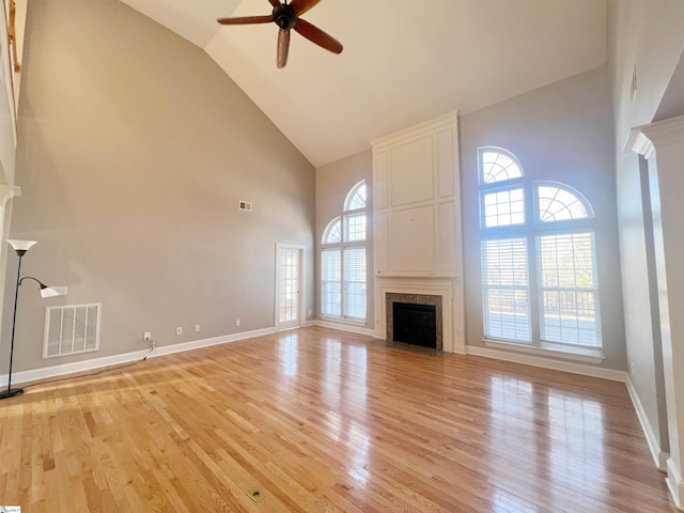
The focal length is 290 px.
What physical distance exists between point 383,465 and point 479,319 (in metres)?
3.48

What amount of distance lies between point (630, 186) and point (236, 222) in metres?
6.05

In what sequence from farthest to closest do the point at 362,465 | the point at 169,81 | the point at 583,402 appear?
the point at 169,81 → the point at 583,402 → the point at 362,465

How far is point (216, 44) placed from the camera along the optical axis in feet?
18.1

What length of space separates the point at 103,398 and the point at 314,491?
9.67 ft

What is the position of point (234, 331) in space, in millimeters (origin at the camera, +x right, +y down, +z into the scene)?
(-2235, 1568, 5938)

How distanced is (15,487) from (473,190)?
6.08 meters

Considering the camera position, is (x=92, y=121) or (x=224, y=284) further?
(x=224, y=284)

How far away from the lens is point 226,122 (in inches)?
237

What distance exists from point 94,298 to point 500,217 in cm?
658

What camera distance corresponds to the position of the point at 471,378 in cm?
382

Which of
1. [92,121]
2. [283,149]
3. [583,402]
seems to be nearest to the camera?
[583,402]

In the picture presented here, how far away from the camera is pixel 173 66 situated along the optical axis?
17.4 ft

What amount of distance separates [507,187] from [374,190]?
8.56 ft

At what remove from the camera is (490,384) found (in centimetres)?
364

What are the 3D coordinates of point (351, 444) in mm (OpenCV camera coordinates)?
(76, 1567, 2385)

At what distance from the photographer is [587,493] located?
184 cm

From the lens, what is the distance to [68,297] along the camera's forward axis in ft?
13.6

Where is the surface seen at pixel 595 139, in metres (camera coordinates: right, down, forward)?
(3.49, -1.61, 3.93)

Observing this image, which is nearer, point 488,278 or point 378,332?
point 488,278

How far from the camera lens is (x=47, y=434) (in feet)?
8.33

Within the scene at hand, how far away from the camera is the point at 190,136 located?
5.47 m

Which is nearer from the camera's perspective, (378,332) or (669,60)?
(669,60)
